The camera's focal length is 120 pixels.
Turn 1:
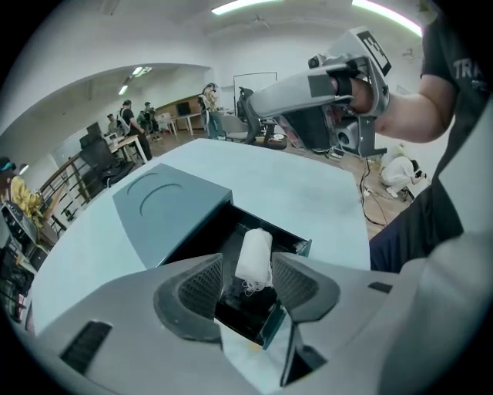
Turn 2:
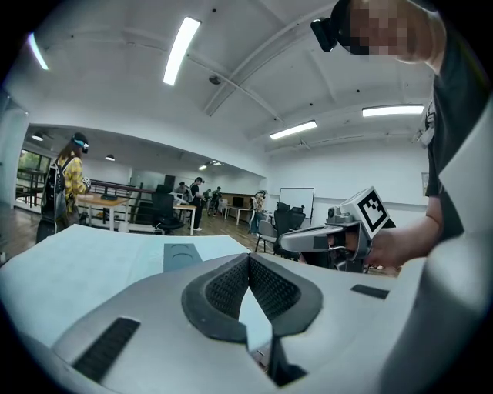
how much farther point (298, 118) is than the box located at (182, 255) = 2005 millimeters
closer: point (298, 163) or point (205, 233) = point (205, 233)
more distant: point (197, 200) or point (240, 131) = point (240, 131)
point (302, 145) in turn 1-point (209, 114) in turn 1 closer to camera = point (302, 145) in turn 1
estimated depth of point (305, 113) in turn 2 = 2263 millimeters
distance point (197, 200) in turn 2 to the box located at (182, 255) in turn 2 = 2949 millimeters
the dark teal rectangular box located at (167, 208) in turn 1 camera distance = 154 millimeters
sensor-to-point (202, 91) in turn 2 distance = 2156 millimeters
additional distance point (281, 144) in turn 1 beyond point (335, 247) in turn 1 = 1302 millimeters
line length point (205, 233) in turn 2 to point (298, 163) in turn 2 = 3670 millimeters
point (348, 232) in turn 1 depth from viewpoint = 191 millimeters
